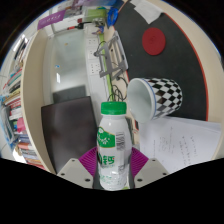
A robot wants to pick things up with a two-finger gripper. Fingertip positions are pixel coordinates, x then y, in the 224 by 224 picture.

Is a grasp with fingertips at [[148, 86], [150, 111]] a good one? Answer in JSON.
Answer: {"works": false, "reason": "too_narrow"}

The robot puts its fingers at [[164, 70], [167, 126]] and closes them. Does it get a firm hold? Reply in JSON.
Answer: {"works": false, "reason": "slips"}

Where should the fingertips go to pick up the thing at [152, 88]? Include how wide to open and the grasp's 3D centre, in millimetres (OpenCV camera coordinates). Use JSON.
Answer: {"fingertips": [[144, 75], [153, 122]], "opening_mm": 90, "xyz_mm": [70, -23, 150]}

